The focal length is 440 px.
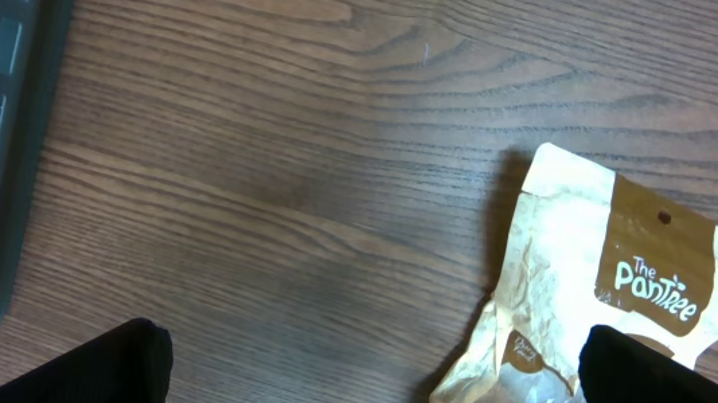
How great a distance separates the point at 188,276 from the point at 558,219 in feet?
0.685

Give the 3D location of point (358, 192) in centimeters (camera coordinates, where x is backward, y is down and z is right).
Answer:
(-25.6, -0.5, 0.0)

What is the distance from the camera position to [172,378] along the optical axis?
0.269 metres

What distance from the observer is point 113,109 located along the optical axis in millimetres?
262

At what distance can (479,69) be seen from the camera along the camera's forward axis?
9.75 inches

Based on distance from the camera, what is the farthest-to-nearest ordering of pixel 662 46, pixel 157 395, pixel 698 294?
1. pixel 662 46
2. pixel 698 294
3. pixel 157 395

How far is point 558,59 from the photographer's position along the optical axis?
244 millimetres

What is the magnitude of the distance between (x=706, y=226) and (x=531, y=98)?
11.4 centimetres

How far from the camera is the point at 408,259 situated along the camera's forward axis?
256 millimetres

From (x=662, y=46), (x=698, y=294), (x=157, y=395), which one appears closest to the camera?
(x=157, y=395)

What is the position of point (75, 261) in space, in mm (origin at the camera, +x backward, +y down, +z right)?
(-269, 36, -172)

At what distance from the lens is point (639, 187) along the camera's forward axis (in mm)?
218

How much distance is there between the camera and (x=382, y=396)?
0.262 meters

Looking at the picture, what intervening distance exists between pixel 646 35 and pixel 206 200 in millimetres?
272

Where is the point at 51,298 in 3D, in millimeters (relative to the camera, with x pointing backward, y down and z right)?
(-272, 60, -188)

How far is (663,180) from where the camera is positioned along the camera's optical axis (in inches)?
9.61

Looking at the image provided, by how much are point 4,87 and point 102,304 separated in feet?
0.432

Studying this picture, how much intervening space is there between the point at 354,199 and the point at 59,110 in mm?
186

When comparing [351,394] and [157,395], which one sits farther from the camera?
[351,394]

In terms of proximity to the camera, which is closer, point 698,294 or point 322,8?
point 698,294

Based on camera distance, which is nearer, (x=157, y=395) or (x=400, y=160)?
(x=157, y=395)

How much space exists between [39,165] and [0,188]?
4.0cm

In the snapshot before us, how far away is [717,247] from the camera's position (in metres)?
0.224
